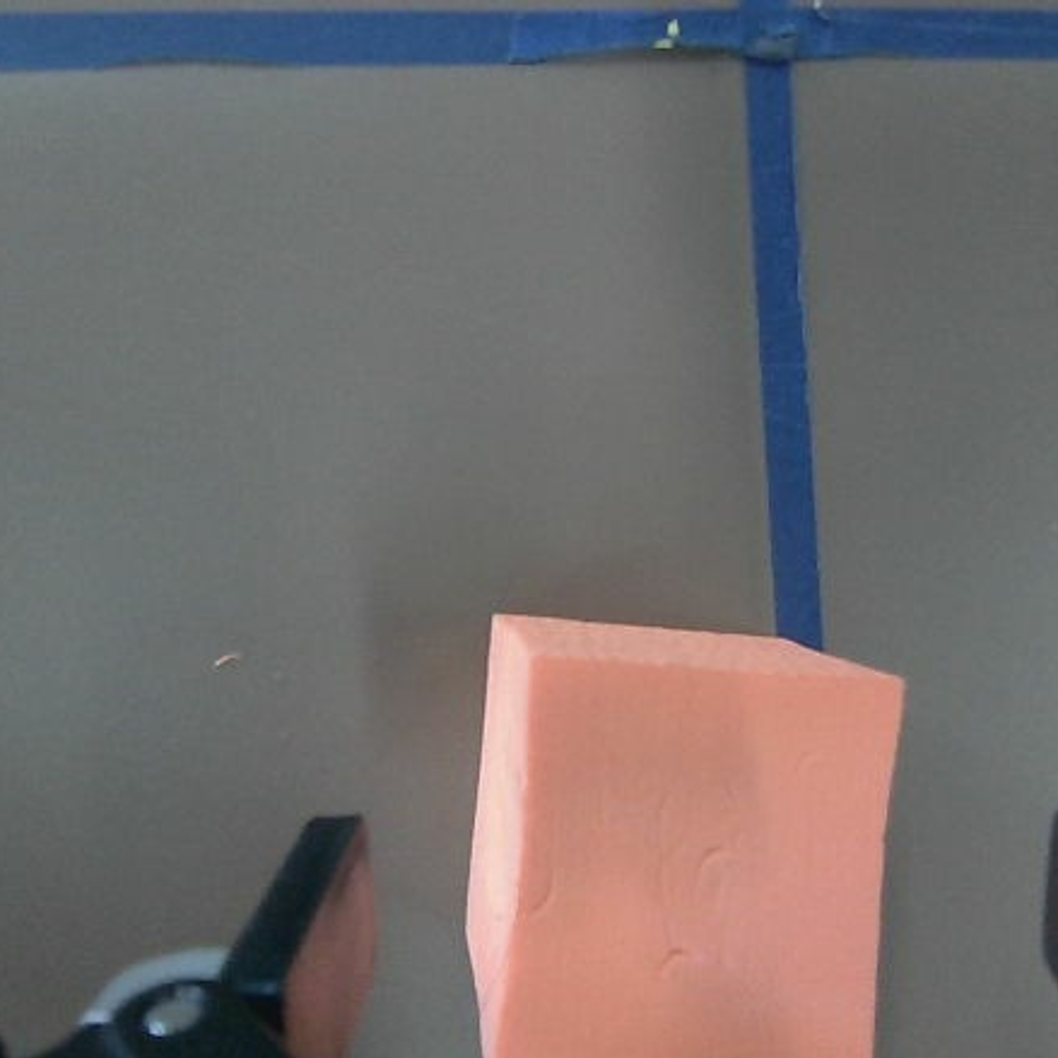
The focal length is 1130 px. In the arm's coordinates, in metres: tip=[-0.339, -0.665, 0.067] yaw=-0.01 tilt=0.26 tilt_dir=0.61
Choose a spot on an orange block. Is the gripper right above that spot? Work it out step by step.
Orange block: pixel (678, 849)
Going straight down, the gripper lands at: (697, 839)
Offset right in the image ≈ -0.003 m
Offset up in the image ≈ -0.002 m
Image right, in the arm's axes = (cos(yaw), sin(yaw)) = (cos(-0.01), sin(-0.01)) = (1.000, -0.010)
Image up, in the arm's axes = (-sin(yaw), cos(yaw)) = (0.010, 1.000)
Move = offset right · image right + offset up · image up = -0.003 · (1.000, -0.010) + (-0.002) · (0.010, 1.000) = (-0.003, -0.002) m
Goal = tip + move = (-0.339, -0.665) + (-0.003, -0.002) = (-0.342, -0.667) m
Length of the move = √((-0.003)² + (-0.002)²) = 0.004 m
Lined up (within 0.02 m)? 0.004 < 0.02, so yes
